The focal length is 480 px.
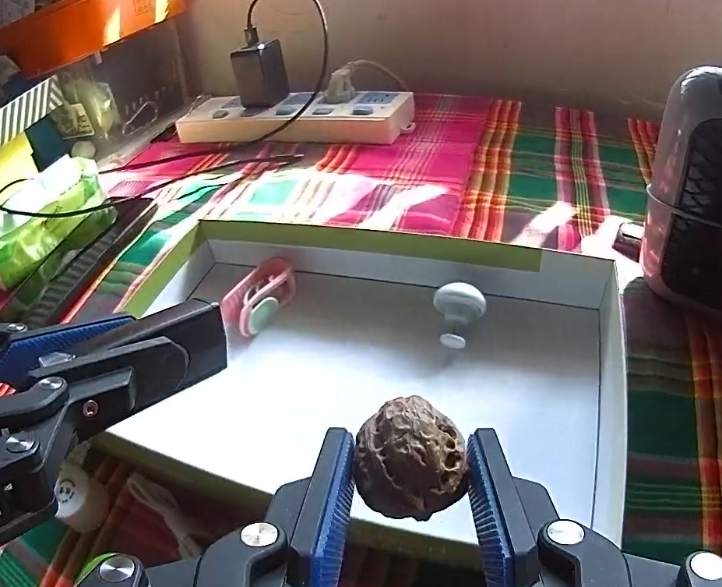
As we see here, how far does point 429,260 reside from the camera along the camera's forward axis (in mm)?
250

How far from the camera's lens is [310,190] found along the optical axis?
362 mm

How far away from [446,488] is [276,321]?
17.5 centimetres

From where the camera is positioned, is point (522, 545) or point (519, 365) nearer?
point (522, 545)

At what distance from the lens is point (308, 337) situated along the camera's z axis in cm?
24.9

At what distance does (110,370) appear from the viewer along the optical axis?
125 millimetres

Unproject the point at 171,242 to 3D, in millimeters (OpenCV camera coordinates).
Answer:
(-143, -39, 342)

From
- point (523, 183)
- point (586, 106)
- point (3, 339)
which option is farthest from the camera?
point (586, 106)

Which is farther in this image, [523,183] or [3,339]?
[523,183]

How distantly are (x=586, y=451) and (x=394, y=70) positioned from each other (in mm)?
492

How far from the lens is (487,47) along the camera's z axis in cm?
47.6

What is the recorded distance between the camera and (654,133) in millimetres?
396

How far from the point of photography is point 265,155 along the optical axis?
0.43 m

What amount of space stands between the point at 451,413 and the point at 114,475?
0.17 metres

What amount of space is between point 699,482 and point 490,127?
0.36m

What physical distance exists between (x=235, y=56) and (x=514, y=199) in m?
0.31

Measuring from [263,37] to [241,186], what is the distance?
30.5 cm

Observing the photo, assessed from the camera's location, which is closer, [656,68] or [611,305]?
[611,305]

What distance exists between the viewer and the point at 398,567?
0.16 metres

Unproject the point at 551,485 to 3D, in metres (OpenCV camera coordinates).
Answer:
(0.075, 0.076, 0.170)

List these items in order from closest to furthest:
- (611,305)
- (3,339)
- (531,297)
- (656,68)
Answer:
(3,339)
(611,305)
(531,297)
(656,68)

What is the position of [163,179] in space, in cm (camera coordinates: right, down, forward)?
(-19.6, -11.3, 43.8)

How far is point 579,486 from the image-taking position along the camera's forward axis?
166 millimetres
